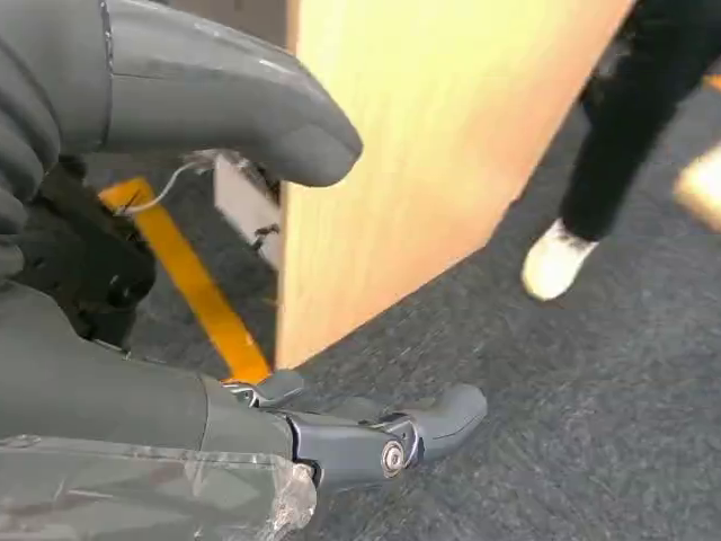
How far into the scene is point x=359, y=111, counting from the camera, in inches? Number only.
19.1

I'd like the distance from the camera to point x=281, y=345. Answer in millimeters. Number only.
774

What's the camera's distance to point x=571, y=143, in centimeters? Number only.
146.8

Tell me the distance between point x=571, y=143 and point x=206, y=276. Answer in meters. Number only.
1.142

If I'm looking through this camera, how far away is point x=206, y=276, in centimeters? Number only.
93.7

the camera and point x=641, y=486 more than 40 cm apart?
yep

